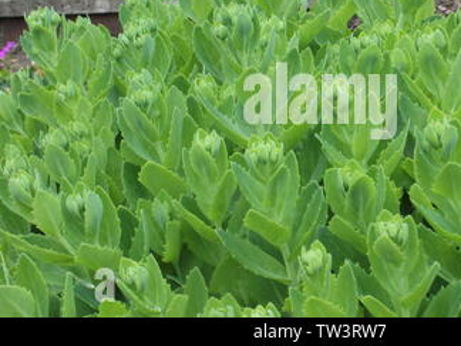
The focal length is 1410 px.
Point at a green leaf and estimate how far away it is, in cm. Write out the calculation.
Pixel: (253, 258)
Endpoints: (218, 232), (288, 281)
Apparent span = sqrt((288 - 218)^2 + (281 - 232)^2) = 85 px
Physical span ≈ 7.6 cm
Distance = focal length * physical span / apparent span = 1410 * 7.6 / 85 = 126.1 cm
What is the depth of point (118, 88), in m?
1.697
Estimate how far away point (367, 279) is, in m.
1.208
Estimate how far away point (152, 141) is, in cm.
141.0
